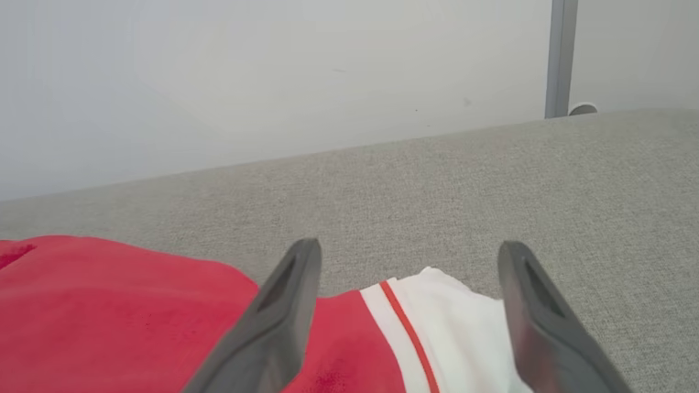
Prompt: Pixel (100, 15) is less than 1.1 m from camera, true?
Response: yes

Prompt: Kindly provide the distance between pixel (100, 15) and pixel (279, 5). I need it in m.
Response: around 0.188 m

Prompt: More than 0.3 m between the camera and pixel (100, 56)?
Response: yes

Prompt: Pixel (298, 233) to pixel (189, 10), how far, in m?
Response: around 0.321 m

